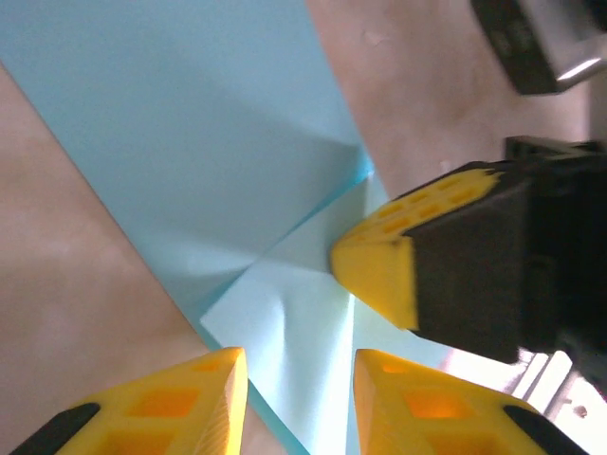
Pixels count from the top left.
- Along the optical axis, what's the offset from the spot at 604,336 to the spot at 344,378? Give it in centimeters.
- About 5.1 cm
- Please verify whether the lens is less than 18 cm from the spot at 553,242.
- Yes
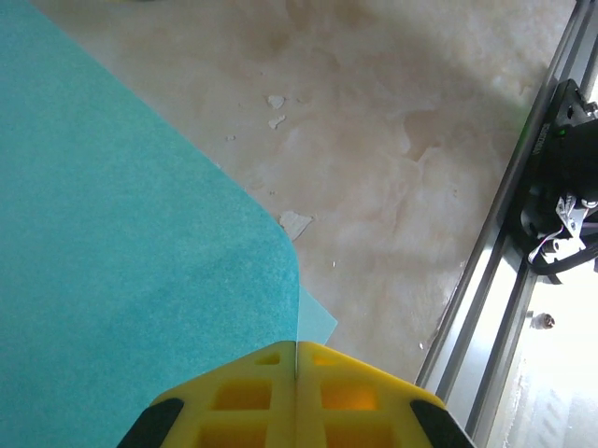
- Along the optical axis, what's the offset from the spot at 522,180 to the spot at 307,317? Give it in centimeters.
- About -11.1 cm
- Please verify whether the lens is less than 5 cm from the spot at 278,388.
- No
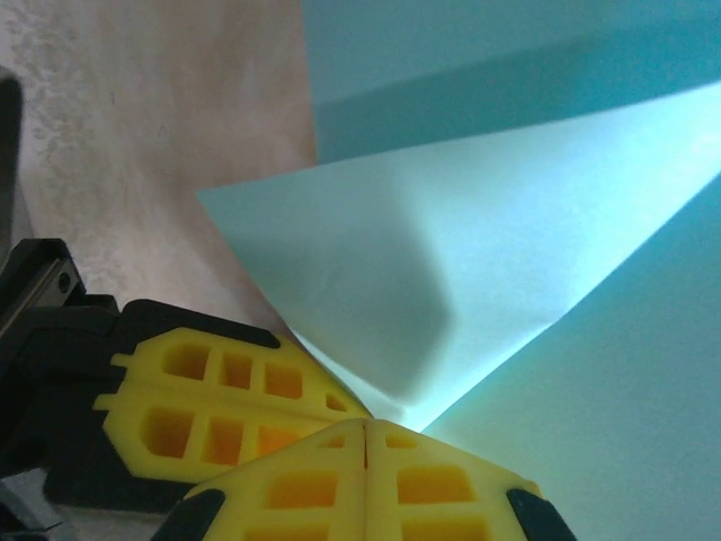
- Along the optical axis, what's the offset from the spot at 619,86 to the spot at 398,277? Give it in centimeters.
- About 3.9 cm
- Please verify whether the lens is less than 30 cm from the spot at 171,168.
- Yes
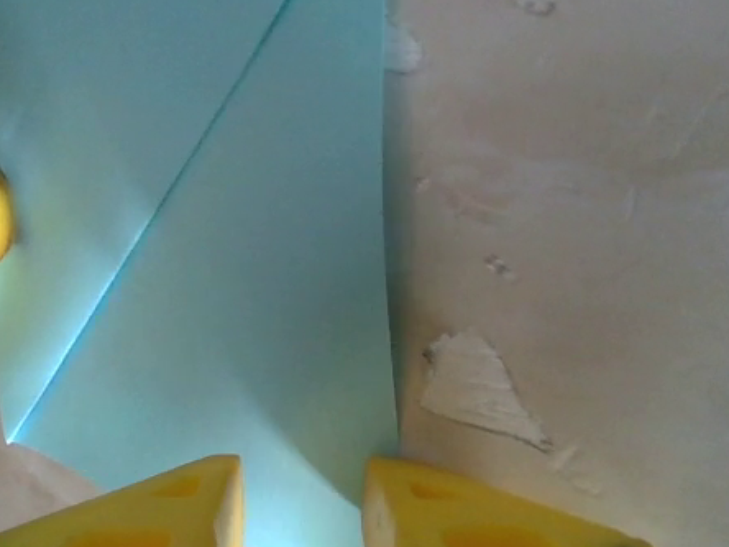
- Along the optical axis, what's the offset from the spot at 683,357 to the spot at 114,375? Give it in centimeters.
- About 4.8 cm
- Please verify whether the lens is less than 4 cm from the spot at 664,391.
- No
